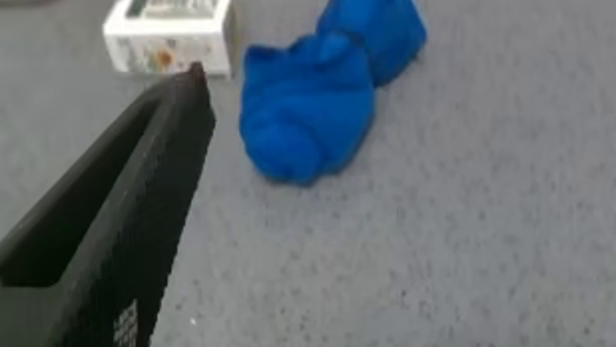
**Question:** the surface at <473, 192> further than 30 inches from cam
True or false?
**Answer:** False

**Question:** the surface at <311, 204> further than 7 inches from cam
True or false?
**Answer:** True

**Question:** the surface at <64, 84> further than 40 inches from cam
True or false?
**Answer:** False

